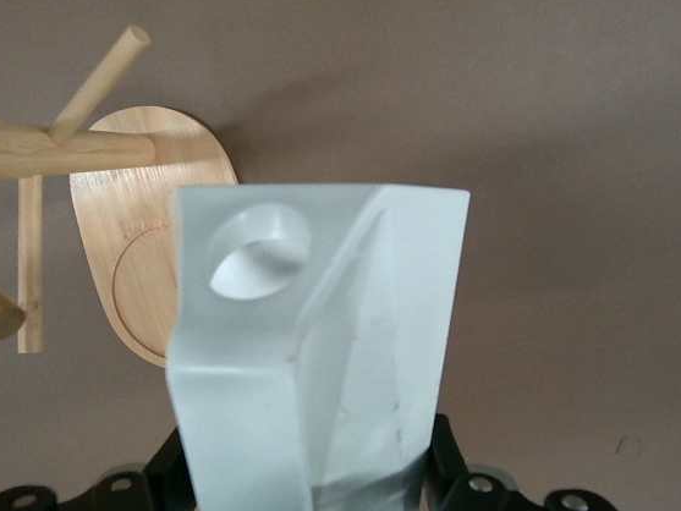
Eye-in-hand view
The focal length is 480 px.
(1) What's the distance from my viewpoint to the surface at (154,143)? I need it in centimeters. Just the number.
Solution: 36.4
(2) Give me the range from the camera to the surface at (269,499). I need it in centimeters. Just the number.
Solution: 11.6
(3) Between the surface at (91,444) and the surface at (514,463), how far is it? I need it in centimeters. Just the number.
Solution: 39.5
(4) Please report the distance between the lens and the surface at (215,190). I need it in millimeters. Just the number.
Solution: 122
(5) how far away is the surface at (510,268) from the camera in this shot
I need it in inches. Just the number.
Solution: 15.7
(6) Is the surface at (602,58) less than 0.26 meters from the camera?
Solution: no
